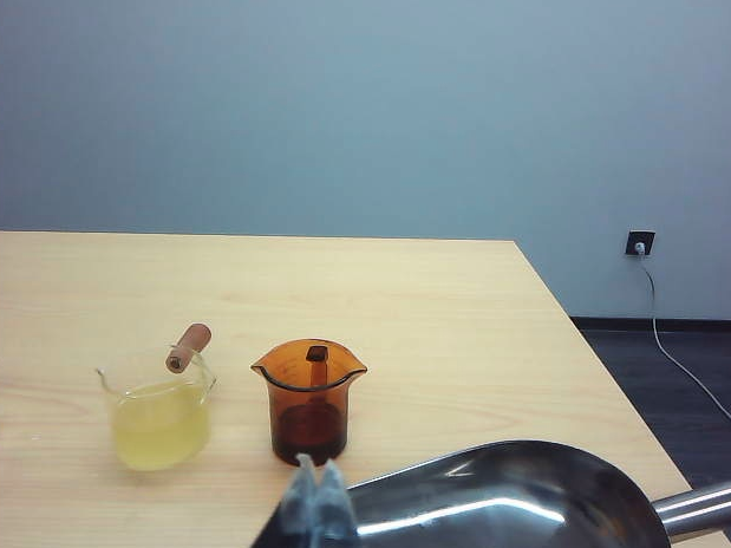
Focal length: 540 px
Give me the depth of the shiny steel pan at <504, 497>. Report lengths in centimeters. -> Roughly 28.7 centimeters.
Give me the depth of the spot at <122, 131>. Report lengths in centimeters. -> Roughly 172.7 centimeters.
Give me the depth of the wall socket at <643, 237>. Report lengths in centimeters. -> Roughly 199.6 centimeters.
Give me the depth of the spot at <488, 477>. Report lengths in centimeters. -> Roughly 29.4 centimeters.
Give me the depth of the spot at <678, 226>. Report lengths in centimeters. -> Roughly 198.4 centimeters.
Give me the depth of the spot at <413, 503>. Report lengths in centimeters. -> Roughly 28.6 centimeters.
